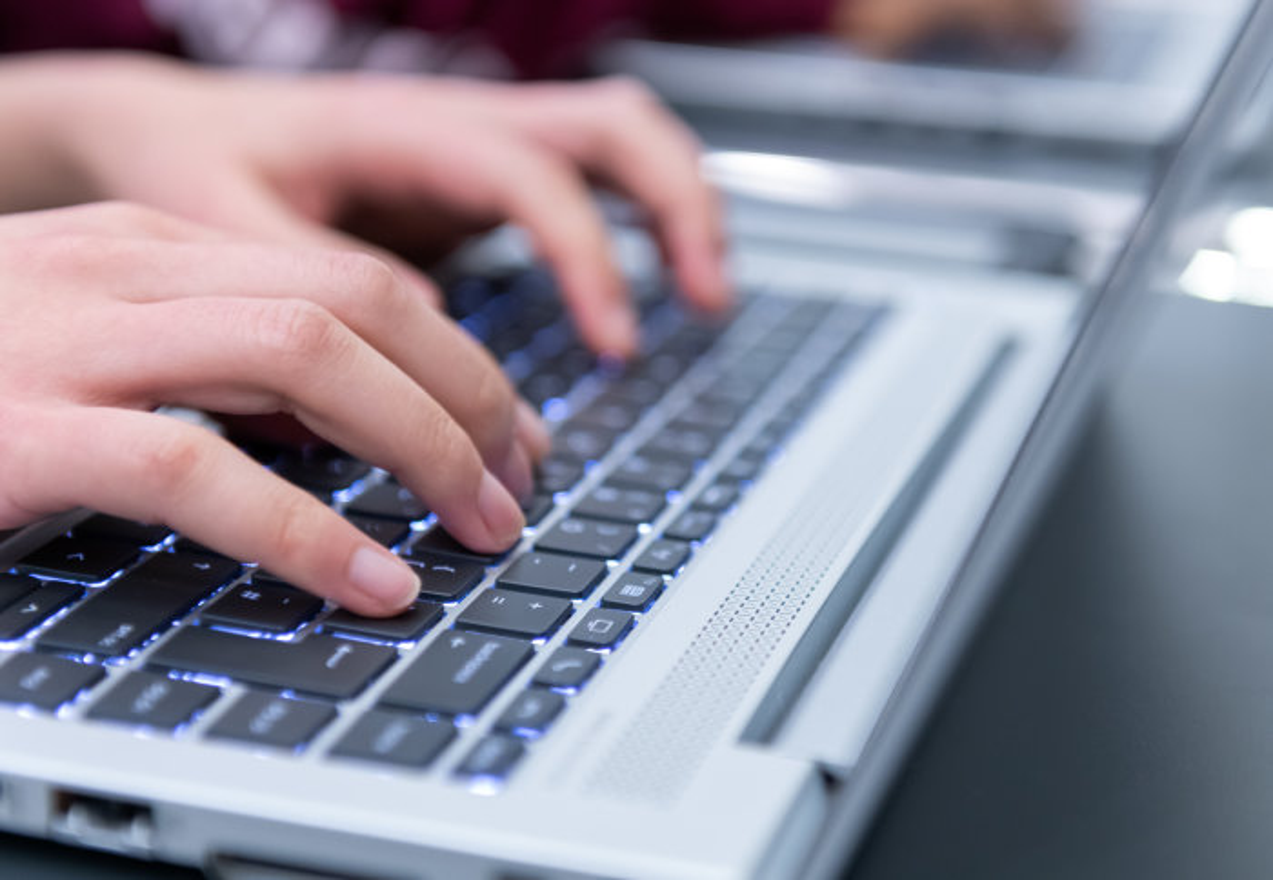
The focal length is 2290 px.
[request] Depth to the laptop port at (102,822), please. Roughly is fine.
[reply] Roughly 302 mm from the viewpoint.
[request] Depth to the black key at (277,660), please. Roughly is fine.
[reply] Roughly 328 mm from the viewpoint.
[request] From the image, estimate how long the laptop port at (102,822) really is. Roughly is fine.
[reply] Best guess, 13 mm.
[request] Can you estimate how long the black key at (277,660) is? Roughly is fine.
[reply] Roughly 33 mm at its longest.
